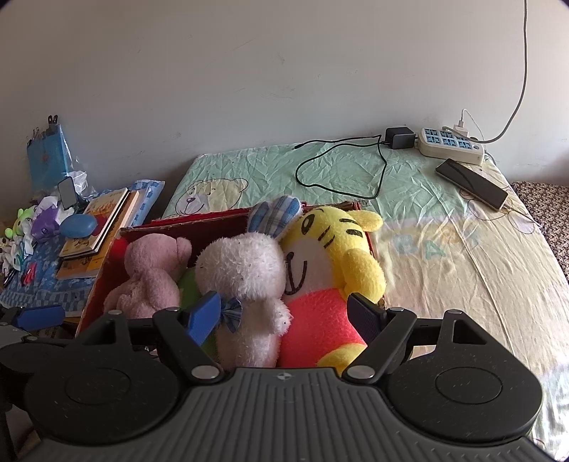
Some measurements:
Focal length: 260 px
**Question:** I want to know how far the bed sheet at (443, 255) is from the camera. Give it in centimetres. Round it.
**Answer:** approx. 35 cm

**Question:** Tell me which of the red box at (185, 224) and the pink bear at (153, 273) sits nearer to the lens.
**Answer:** the pink bear

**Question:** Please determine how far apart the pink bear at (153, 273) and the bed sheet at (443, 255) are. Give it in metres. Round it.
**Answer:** approx. 0.38 m

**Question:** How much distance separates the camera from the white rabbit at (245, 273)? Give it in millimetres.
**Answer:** approx. 187 mm

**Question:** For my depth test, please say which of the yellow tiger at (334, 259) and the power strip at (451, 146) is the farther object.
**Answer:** the power strip

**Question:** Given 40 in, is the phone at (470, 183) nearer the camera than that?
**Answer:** yes

